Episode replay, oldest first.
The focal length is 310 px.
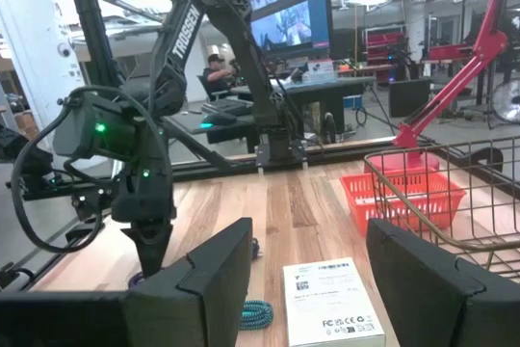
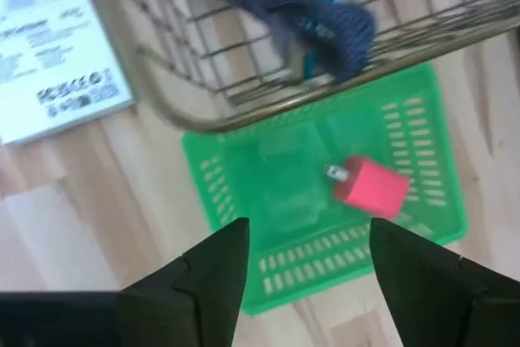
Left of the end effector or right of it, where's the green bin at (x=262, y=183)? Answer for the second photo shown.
left

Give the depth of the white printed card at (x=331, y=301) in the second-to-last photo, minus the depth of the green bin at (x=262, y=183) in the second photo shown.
8.2 cm

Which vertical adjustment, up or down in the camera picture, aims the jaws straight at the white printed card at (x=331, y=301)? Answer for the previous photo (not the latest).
down

